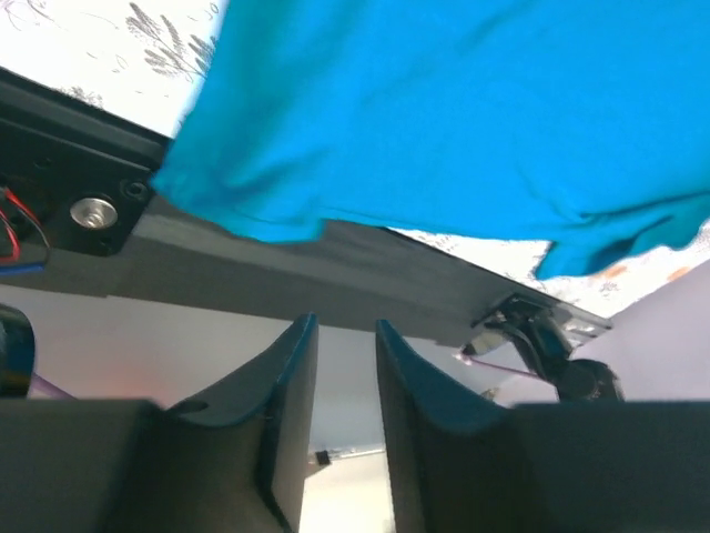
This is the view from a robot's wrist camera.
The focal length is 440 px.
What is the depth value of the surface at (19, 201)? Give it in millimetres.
206 millimetres
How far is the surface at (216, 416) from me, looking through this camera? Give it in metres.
0.063 metres
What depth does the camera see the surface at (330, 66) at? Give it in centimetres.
17.6 centimetres
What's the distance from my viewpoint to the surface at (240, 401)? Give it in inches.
2.9 inches
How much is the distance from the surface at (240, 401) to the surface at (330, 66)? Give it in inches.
5.8 inches
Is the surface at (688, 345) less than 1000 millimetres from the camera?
yes
